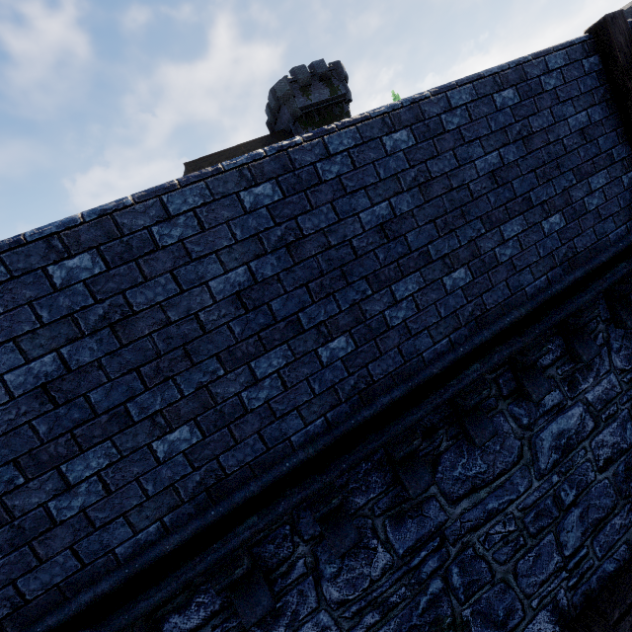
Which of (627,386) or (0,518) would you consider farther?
(627,386)

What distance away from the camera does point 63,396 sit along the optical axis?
7.48 ft

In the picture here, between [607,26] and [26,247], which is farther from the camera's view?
[607,26]

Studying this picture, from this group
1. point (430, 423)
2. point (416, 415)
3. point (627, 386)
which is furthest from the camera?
point (627, 386)

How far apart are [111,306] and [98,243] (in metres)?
0.48

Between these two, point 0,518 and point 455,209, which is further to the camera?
point 455,209

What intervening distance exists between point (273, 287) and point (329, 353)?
0.77 meters

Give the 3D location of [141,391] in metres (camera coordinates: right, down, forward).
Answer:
(-1.34, 0.58, 2.43)

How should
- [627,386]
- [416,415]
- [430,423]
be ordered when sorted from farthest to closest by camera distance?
[627,386]
[430,423]
[416,415]

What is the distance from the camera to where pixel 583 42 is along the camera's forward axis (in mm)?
3844

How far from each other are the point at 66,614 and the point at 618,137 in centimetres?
731

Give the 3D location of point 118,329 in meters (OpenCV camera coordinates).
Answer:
(-1.49, 0.10, 2.38)

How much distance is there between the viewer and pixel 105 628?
94.7 inches

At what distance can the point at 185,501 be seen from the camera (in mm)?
2506

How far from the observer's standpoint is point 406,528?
11.9 ft

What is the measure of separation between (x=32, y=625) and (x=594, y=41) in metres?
7.92

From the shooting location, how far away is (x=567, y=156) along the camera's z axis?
12.3ft

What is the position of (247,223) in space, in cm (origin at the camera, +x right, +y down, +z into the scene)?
(-58, -78, 267)

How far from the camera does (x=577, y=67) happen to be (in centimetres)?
381

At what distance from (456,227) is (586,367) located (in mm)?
3140

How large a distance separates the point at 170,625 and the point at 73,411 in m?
2.29

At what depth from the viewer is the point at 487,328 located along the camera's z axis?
334cm

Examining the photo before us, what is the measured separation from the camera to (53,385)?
2266 mm
